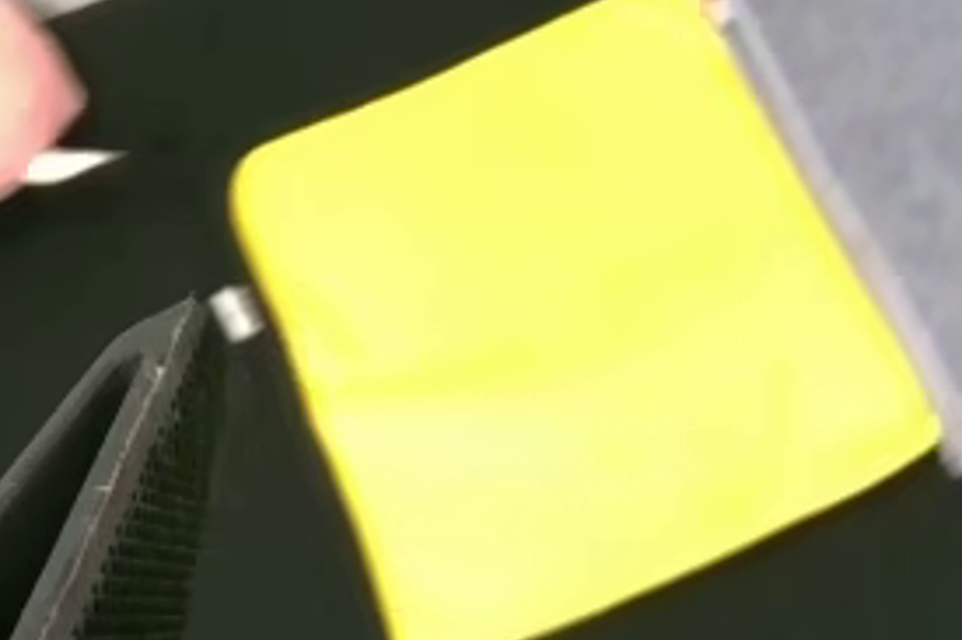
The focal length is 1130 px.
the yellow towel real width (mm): 241
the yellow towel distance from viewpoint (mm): 485
